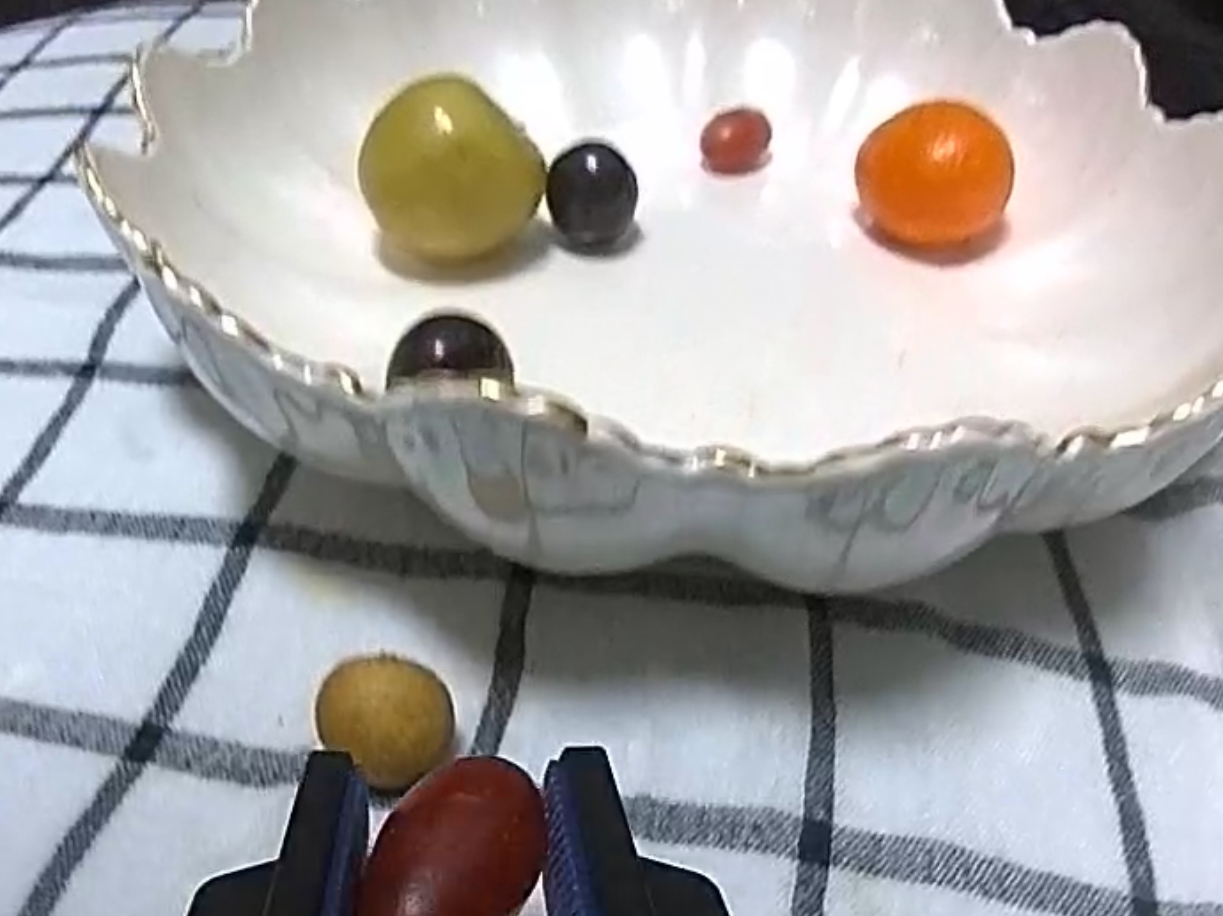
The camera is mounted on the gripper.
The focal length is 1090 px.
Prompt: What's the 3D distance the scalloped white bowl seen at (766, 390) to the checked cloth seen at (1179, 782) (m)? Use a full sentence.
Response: Measured in 3D, the distance from the scalloped white bowl seen at (766, 390) to the checked cloth seen at (1179, 782) is 0.128 metres.

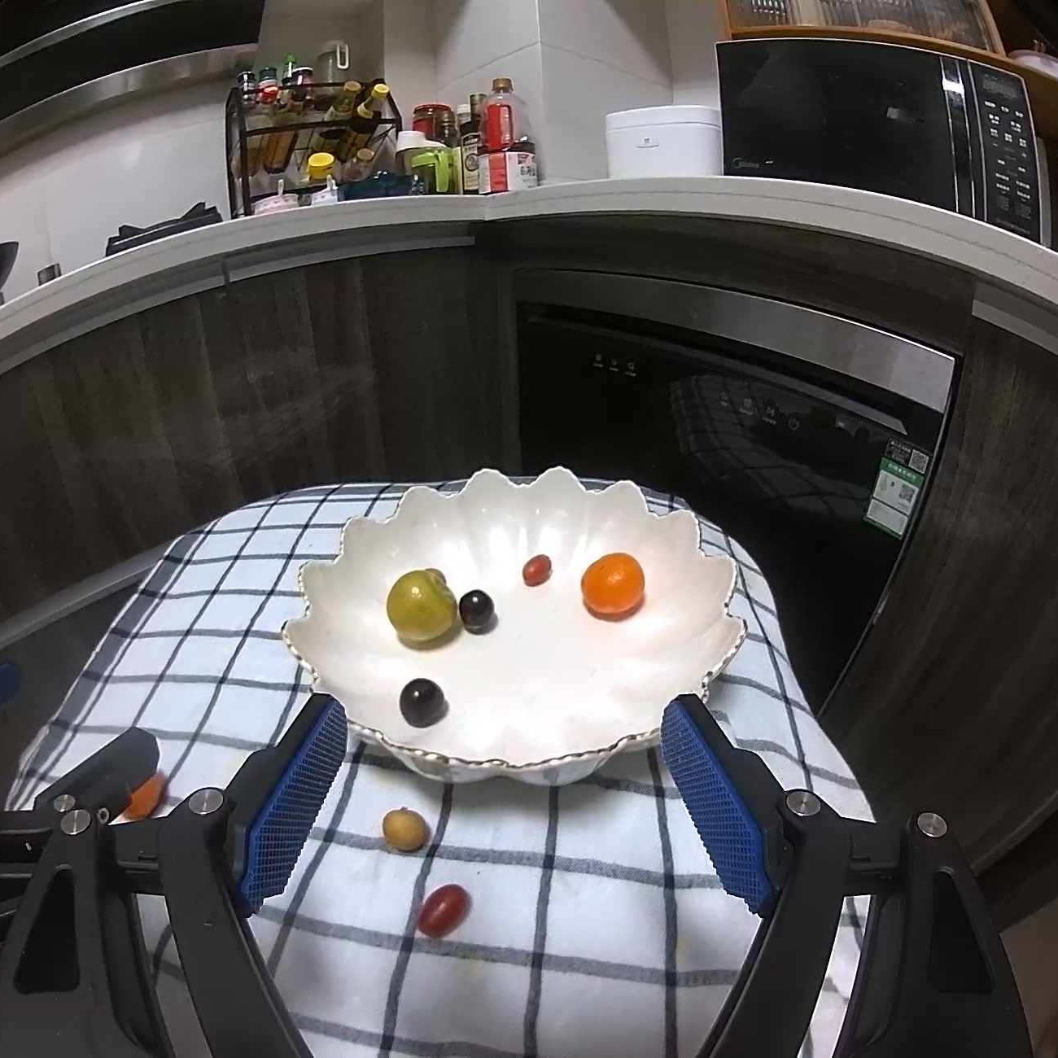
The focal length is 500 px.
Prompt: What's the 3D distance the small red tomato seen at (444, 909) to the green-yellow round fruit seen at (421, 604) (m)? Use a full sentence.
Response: Measured in 3D, the distance from the small red tomato seen at (444, 909) to the green-yellow round fruit seen at (421, 604) is 0.192 metres.

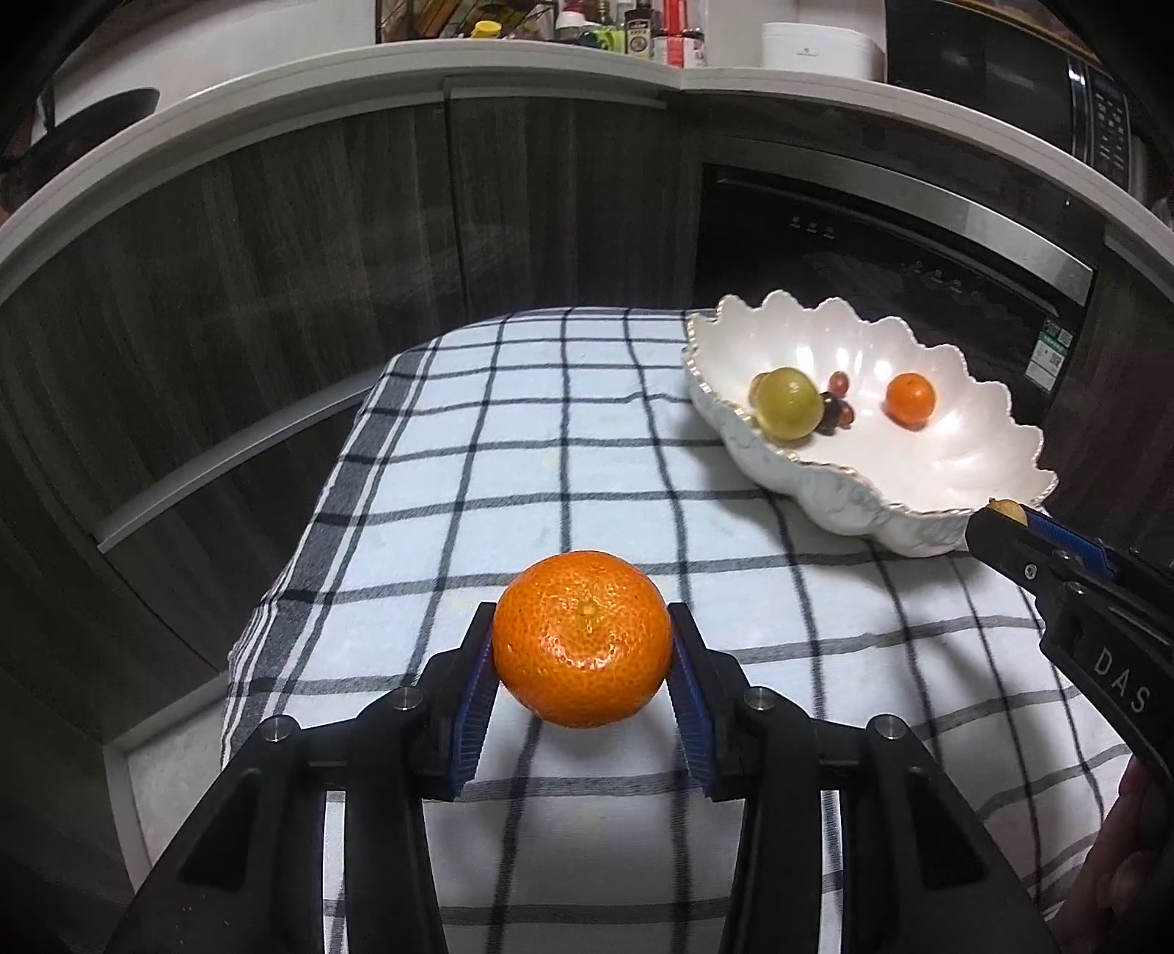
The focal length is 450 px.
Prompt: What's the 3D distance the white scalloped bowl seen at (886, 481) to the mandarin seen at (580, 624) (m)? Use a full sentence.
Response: Measured in 3D, the distance from the white scalloped bowl seen at (886, 481) to the mandarin seen at (580, 624) is 0.268 metres.

